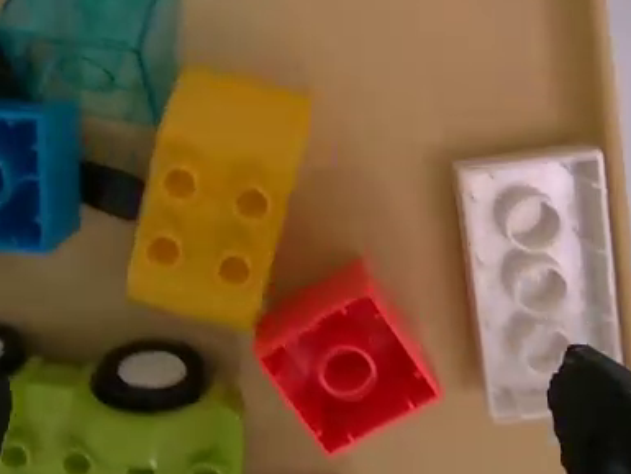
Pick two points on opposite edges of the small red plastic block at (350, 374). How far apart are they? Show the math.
True size ~ 3.6 cm
Edges: (299, 294), (383, 425)
Size in pixels = sqrt((383 - 299)**2 + (425 - 294)**2) = 156 px
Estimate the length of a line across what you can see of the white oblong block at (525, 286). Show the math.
True size ~ 3.3 cm
Edges: (471, 293), (615, 277)
Size in pixels = sqrt((615 - 471)**2 + (293 - 277)**2) = 145 px
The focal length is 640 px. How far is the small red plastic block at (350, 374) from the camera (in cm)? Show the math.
Depth = focal length * true size / size in pixels = 640 * 3.6 / 156 = 14.8 cm
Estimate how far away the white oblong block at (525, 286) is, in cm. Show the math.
Depth = focal length * true size / size in pixels = 640 * 3.3 / 145 = 14.6 cm
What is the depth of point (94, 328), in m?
0.174
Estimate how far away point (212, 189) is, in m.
0.144
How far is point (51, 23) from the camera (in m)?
0.136
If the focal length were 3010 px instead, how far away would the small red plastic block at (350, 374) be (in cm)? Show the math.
Depth = focal length * true size / size in pixels = 3010 * 3.6 / 156 = 69.5 cm
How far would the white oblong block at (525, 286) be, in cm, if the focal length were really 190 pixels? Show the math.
Depth = focal length * true size / size in pixels = 190 * 3.3 / 145 = 4.3 cm
